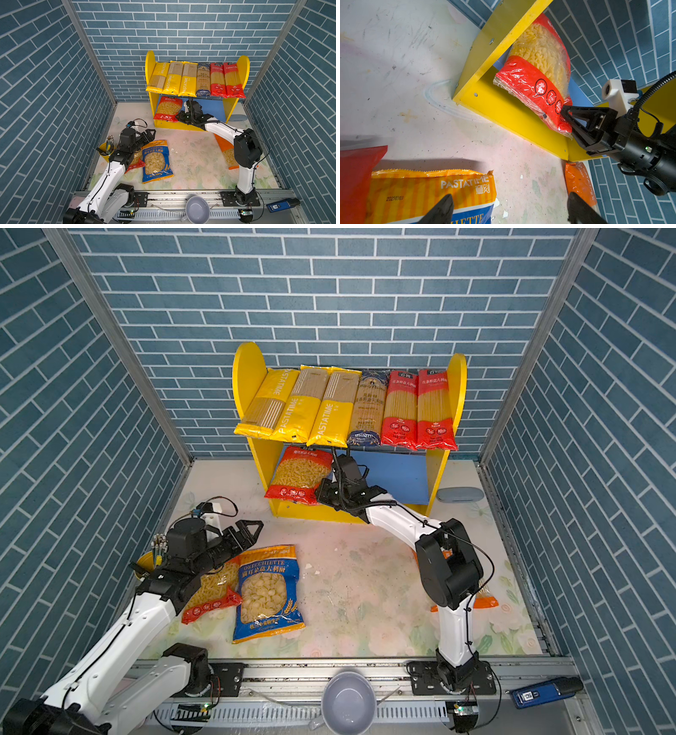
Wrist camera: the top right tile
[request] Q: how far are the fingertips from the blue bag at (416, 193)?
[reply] 0.15 meters
